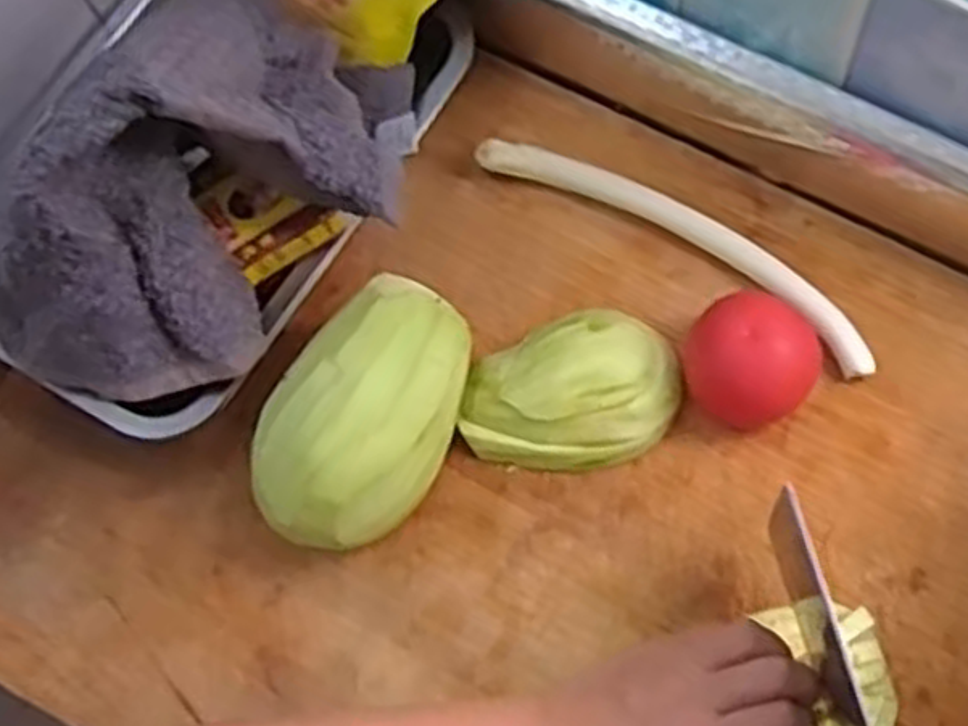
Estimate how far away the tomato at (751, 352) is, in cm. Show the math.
Edge pixels: (680, 360), (823, 360)
True size ≈ 7.5 cm
Size in pixels = 823 − 680 = 143 px
Focal length ≈ 1080 px
Depth = focal length × true size / size in pixels = 1080 × 7.5 / 143 = 56.6 cm
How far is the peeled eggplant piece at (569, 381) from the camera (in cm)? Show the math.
Edge pixels: (463, 392), (682, 392)
True size ≈ 11.6 cm
Size in pixels = 682 − 463 = 219 px
Depth = focal length × true size / size in pixels = 1080 × 11.6 / 219 = 57.2 cm
